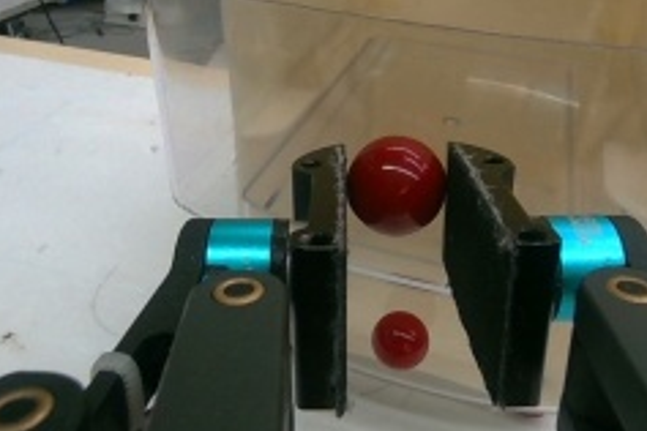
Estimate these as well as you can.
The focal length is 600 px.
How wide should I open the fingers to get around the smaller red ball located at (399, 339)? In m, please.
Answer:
Best guess: 0.016 metres.
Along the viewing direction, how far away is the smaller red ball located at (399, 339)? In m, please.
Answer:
Estimated at 0.174 metres.
